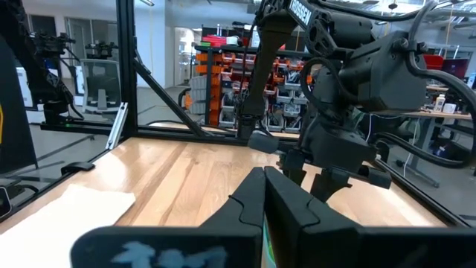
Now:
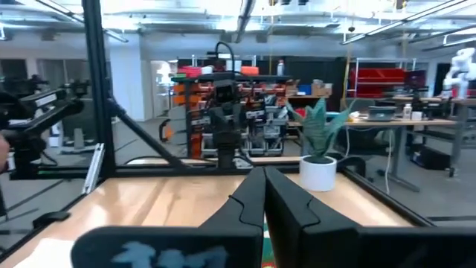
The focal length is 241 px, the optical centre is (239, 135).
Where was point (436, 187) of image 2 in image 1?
[457, 185]
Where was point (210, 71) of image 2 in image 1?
[234, 42]
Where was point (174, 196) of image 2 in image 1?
[192, 161]
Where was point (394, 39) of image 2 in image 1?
[438, 22]
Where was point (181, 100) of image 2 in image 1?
[203, 69]
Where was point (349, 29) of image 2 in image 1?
[389, 6]
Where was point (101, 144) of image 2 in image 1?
[125, 103]
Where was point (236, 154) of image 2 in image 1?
[257, 126]
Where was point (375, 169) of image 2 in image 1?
[394, 159]
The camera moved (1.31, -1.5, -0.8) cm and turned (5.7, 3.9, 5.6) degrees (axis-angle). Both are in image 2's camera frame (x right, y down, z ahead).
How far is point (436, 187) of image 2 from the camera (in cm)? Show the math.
Match in image 1: (457, 185)
Lens distortion: small
Corrected for the turn = (457, 185) rotated by (-5.7, -3.9, -5.6) degrees = (438, 187)
Disparity in x = 438 - 436 = 2 px, too small to triangulate
Depth by eye ≈ 271.5 cm
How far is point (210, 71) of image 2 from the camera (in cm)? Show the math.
Match in image 1: (234, 42)
Lens distortion: small
Corrected for the turn = (234, 42) rotated by (-5.7, -3.9, -5.6) degrees = (210, 70)
Disparity in y = 70 - 71 = -1 px, too small to triangulate
Depth by eye ≈ 239.6 cm
